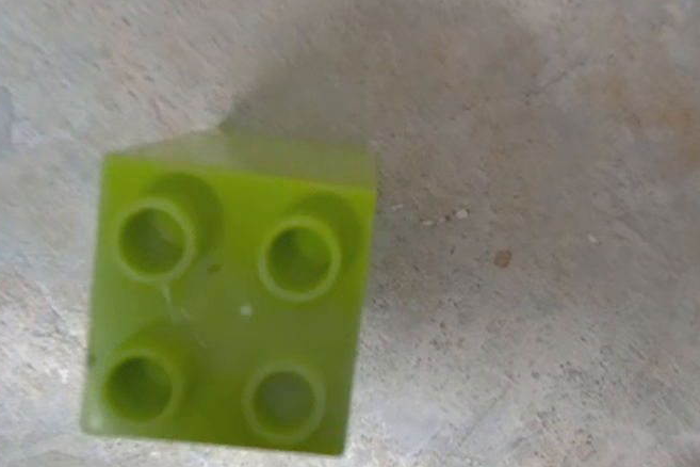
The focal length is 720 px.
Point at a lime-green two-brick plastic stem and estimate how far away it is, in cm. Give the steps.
Pixel: (234, 222)
Opposite edges: (94, 276), (364, 300)
Size in pixels = √((364 − 94)² + (300 − 276)²) = 271 px
Actual size ≈ 3.3 cm
Depth = focal length × actual size ÷ size in pixels = 720 × 3.3 ÷ 271 = 8.8 cm
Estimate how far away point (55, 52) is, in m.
0.138
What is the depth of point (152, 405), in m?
0.089
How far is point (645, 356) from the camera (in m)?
0.156
